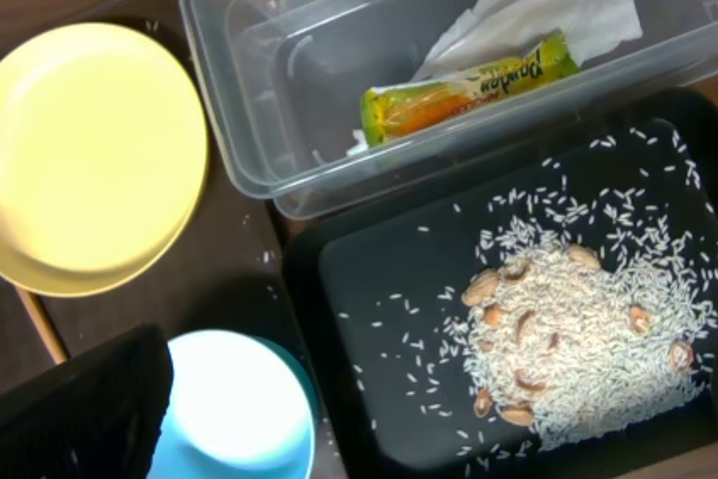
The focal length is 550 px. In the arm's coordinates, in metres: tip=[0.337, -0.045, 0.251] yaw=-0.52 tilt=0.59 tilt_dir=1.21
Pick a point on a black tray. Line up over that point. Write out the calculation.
Black tray: pixel (362, 259)
Going straight down, the gripper lands at: (479, 291)
Offset right in the image ~ -0.075 m
Offset up in the image ~ 0.020 m
Image right, in the arm's axes = (cos(yaw), sin(yaw)) = (cos(-0.52), sin(-0.52)) = (0.868, -0.497)
Image up, in the arm's axes = (-sin(yaw), cos(yaw)) = (0.497, 0.868)
Move = offset right * image right + offset up * image up = -0.075 * (0.868, -0.497) + 0.020 * (0.497, 0.868) = (-0.055, 0.055) m
New position = tip + move = (0.337, -0.045) + (-0.055, 0.055) = (0.282, 0.010) m
Distance to move = sqrt((-0.055)**2 + 0.055**2) = 0.078 m
Lined up before moving (within 0.02 m)? 0.078 >= 0.02, so no
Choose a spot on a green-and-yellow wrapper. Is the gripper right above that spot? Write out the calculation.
Green-and-yellow wrapper: pixel (403, 107)
Going straight down, the gripper lands at: (479, 291)
Offset right in the image ~ -0.043 m
Offset up in the image ~ 0.109 m
Image right, in the arm's axes = (cos(yaw), sin(yaw)) = (cos(-0.52), sin(-0.52)) = (0.868, -0.497)
Image up, in the arm's axes = (-sin(yaw), cos(yaw)) = (0.497, 0.868)
Move = offset right * image right + offset up * image up = -0.043 * (0.868, -0.497) + 0.109 * (0.497, 0.868) = (0.017, 0.116) m
New position = tip + move = (0.337, -0.045) + (0.017, 0.116) = (0.354, 0.071) m
Distance to move = sqrt(0.017**2 + 0.116**2) = 0.117 m
Lined up (within 0.02 m)? 0.117 >= 0.02, so no
